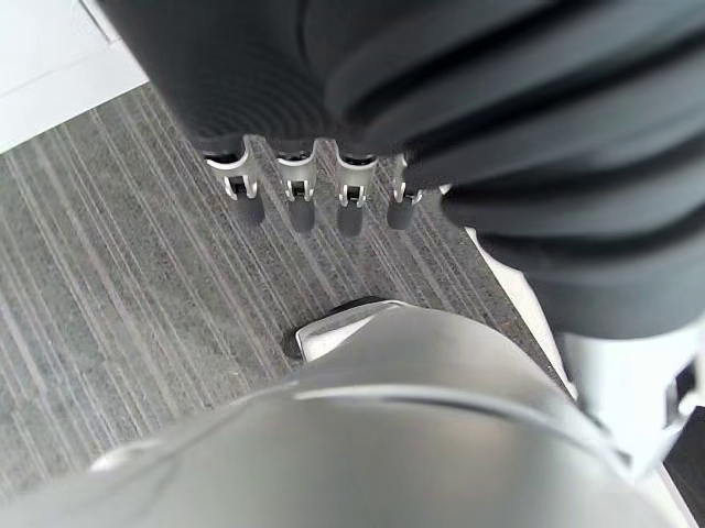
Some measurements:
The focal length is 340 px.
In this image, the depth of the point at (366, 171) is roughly 132 millimetres.
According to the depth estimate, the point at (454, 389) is 117 millimetres from the camera.
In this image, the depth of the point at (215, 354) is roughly 570 millimetres.
